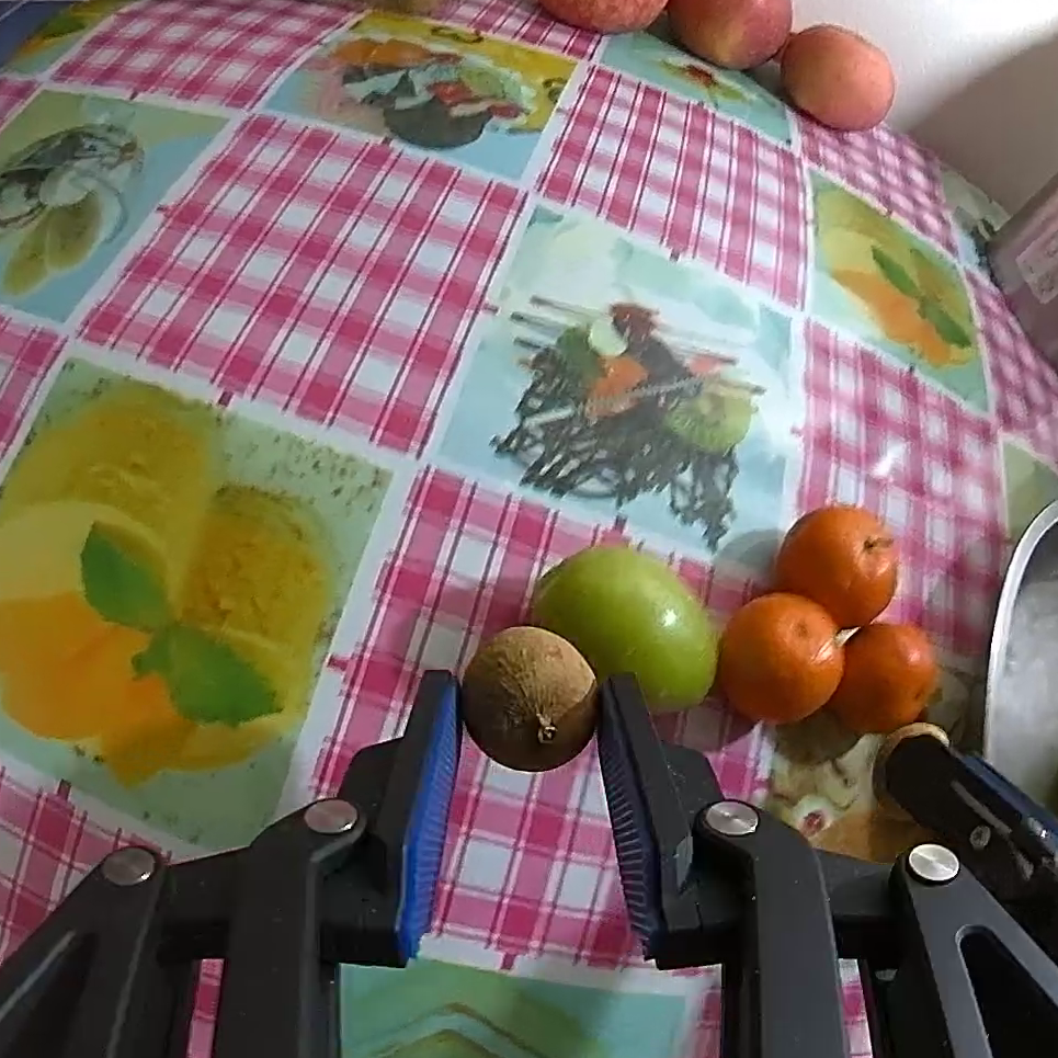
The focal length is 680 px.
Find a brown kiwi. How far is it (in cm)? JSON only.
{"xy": [531, 682], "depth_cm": 11.6}
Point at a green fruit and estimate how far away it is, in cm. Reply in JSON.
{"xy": [616, 603], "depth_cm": 15.7}
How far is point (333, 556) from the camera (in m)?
0.178
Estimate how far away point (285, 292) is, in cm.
20.3
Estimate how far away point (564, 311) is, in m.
0.228
